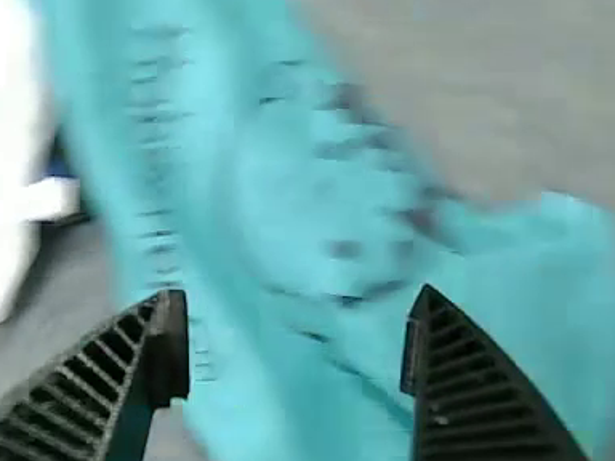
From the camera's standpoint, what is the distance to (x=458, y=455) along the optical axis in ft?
0.307

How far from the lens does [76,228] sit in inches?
12.20

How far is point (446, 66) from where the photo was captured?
360 millimetres

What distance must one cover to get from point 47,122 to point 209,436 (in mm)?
152

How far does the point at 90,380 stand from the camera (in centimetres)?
10.6

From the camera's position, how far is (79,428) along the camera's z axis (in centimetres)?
9.5

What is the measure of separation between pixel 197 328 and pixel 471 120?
0.532ft

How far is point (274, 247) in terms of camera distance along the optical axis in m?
0.305

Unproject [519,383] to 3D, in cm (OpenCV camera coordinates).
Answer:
(2.9, 2.1, 10.6)

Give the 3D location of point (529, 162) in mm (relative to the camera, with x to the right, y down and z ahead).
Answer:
(100, -31, 347)

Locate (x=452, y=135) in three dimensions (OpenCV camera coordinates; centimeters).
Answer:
(6.7, -4.4, 34.8)

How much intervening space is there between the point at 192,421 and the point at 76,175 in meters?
0.115

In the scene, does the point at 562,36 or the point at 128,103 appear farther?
the point at 562,36

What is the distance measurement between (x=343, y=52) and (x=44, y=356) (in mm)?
200

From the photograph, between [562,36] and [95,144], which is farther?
[562,36]

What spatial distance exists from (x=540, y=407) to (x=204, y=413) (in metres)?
0.205

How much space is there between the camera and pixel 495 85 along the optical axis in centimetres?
35.9

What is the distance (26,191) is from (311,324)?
0.434 ft

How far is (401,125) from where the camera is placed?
0.346 metres

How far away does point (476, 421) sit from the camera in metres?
0.099
